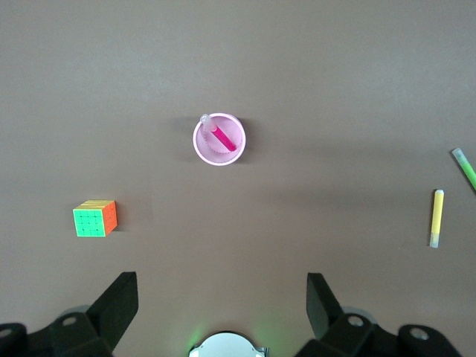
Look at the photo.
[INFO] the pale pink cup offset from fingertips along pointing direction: 381 mm
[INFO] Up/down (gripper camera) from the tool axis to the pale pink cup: up
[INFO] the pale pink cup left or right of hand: left
